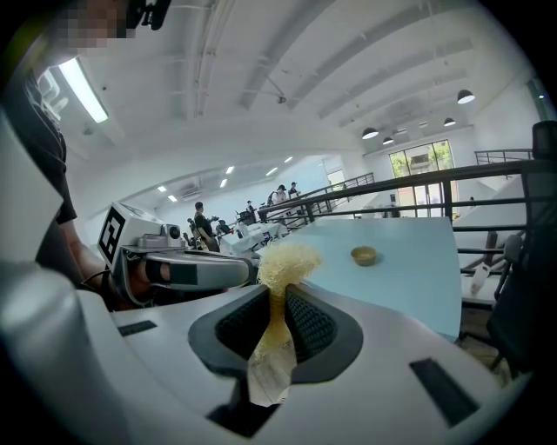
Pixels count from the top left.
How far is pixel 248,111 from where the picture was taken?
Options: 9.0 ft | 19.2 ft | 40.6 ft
9.0 ft

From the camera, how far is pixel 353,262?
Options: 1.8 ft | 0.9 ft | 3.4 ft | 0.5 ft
1.8 ft

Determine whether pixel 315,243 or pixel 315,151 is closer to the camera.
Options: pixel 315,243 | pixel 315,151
pixel 315,243

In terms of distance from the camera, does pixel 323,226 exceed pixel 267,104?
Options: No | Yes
No

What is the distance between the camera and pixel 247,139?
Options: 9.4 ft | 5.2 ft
9.4 ft

